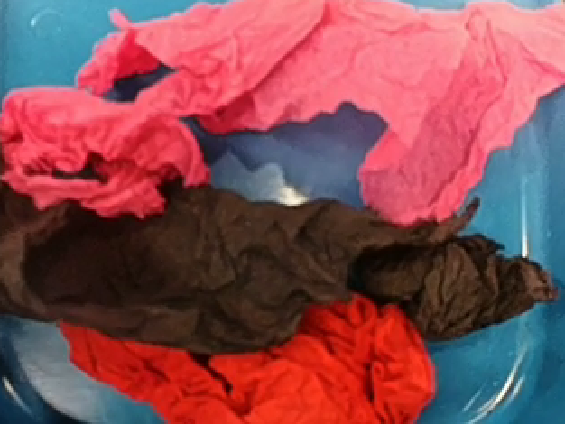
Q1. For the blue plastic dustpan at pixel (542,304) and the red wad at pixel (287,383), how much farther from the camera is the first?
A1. 2.1 cm

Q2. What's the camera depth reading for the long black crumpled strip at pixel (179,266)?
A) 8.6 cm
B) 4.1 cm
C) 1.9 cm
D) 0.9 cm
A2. A) 8.6 cm

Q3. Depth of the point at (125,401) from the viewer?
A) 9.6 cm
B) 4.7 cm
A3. A) 9.6 cm

